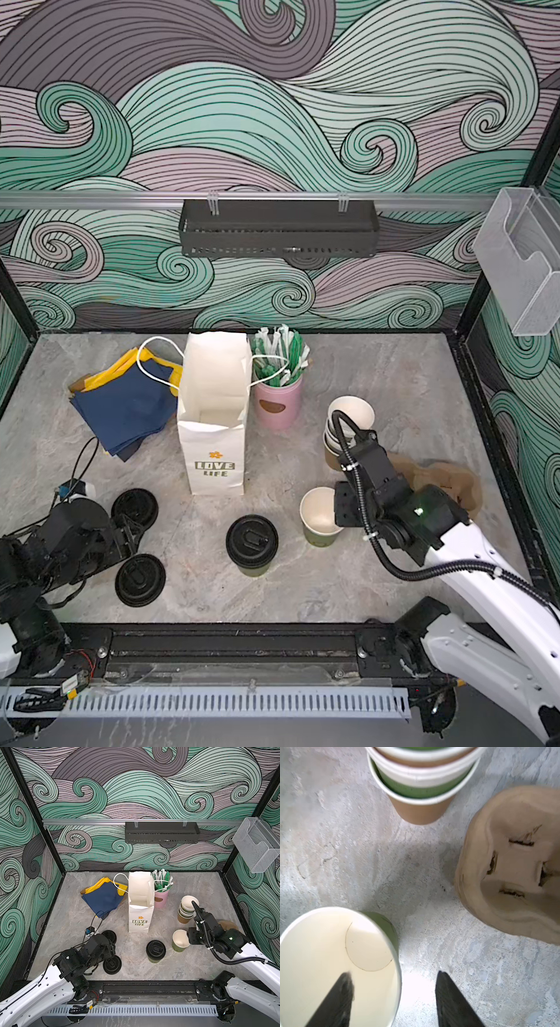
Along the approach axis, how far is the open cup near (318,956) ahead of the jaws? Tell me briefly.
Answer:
Approx. 0.063m.
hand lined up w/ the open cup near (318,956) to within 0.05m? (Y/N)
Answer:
N
